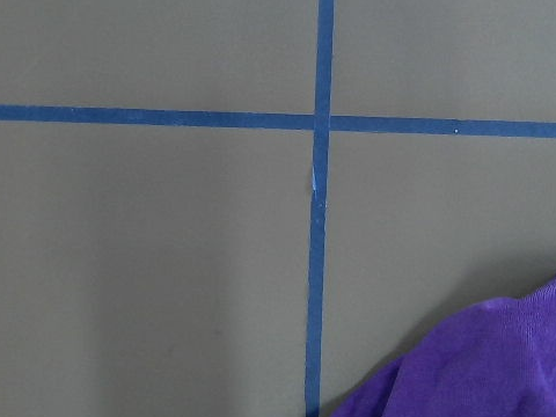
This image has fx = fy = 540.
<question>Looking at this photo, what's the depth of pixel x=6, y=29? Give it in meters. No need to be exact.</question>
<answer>0.35 meters</answer>
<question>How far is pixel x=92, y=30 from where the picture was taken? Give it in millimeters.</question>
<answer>348 millimeters</answer>
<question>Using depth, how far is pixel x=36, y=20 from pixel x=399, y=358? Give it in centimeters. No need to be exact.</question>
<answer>32 centimeters</answer>
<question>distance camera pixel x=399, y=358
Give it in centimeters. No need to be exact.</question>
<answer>34 centimeters</answer>
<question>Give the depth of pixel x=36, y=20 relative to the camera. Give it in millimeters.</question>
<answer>349 millimeters</answer>
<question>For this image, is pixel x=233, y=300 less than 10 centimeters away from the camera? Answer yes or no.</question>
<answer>no</answer>
